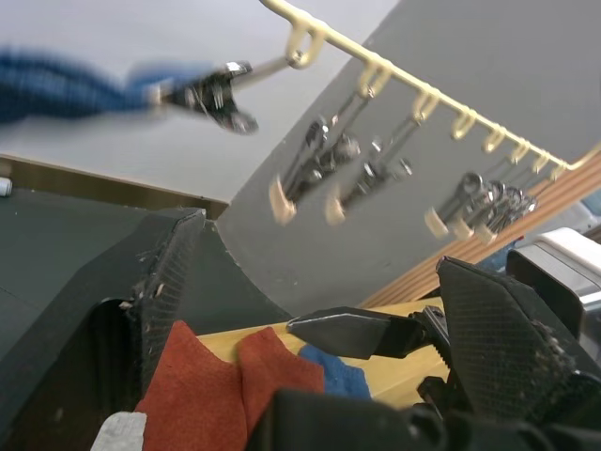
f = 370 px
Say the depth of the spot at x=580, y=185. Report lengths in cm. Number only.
64.1

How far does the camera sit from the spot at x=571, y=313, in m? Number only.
0.122

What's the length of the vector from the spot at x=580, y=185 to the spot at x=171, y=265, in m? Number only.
0.778

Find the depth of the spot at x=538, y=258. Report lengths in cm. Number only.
13.8

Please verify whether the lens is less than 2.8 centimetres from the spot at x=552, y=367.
no

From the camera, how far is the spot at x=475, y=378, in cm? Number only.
8.1

